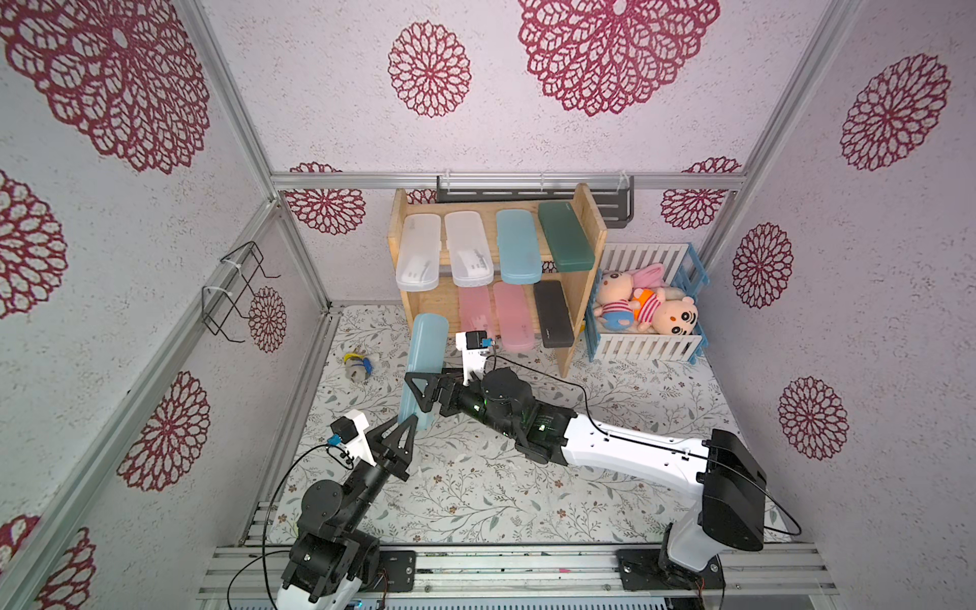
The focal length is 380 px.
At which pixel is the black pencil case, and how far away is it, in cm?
(555, 319), 89.6 cm
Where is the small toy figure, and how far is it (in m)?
(358, 368), 1.018 m
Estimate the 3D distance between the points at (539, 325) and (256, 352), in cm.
69.6
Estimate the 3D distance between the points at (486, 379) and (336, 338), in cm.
76.5
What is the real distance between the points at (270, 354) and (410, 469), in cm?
48.0
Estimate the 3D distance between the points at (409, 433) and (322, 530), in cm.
20.1
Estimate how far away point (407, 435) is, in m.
0.674
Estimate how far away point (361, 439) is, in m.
0.593
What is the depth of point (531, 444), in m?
0.557
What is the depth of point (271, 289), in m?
0.991
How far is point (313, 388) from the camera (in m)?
1.055
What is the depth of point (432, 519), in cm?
82.3
